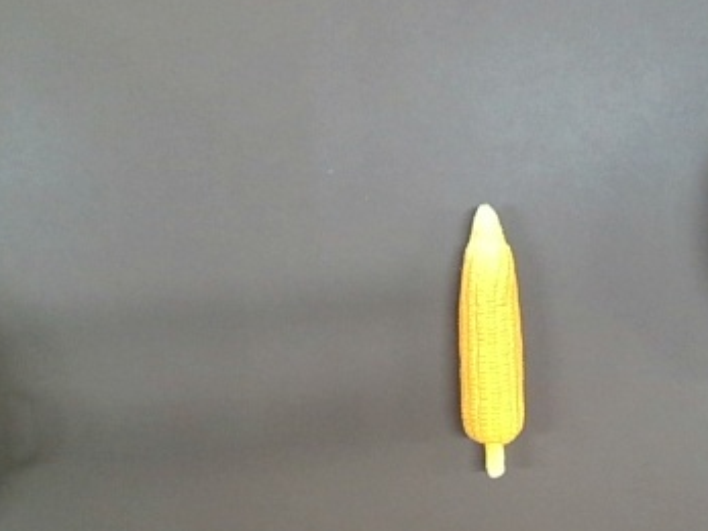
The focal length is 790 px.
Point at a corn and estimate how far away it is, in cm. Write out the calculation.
Location: (488, 284)
Endpoints: (491, 207), (491, 474)
Size in pixels = 474 - 207 = 267 px
Physical size ~ 21.2 cm
Distance from the camera = focal length * physical size / size in pixels = 790 * 21.2 / 267 = 62.7 cm
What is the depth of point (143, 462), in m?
0.66
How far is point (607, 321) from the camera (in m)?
0.63
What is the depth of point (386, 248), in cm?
62.6
